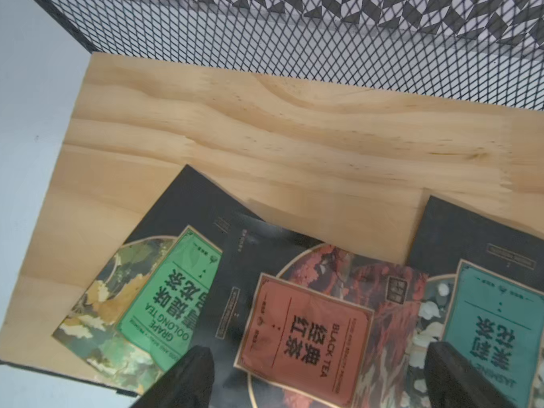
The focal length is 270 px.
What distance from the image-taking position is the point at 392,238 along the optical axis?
129mm

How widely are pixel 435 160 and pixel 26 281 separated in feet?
0.721

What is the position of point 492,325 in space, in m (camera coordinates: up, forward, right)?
(-0.050, 0.113, 0.098)

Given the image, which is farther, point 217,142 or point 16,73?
point 16,73

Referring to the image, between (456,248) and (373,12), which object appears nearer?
(456,248)

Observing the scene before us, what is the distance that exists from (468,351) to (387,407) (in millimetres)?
42

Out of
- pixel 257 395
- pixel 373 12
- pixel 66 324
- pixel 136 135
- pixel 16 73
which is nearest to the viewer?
pixel 257 395

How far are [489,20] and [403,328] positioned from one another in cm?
32.4

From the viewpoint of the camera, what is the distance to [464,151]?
132 mm

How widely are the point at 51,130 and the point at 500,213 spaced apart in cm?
44.4

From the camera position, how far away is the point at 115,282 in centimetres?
13.6

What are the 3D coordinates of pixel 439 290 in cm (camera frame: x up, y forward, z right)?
(-3.7, 11.9, 7.7)

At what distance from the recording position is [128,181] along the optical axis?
0.153 meters

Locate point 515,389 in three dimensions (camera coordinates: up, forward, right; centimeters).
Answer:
(-7.3, 10.7, 10.2)

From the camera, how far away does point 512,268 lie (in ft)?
0.382

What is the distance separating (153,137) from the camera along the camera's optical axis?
156 mm

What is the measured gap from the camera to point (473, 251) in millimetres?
120

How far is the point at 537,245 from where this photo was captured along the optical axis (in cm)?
11.7

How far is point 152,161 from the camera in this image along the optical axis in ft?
0.502

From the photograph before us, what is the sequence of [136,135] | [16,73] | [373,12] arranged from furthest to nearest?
[16,73] → [373,12] → [136,135]

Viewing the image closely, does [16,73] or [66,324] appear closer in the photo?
[66,324]

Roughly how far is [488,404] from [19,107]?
49.0 centimetres

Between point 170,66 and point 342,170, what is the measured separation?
114mm
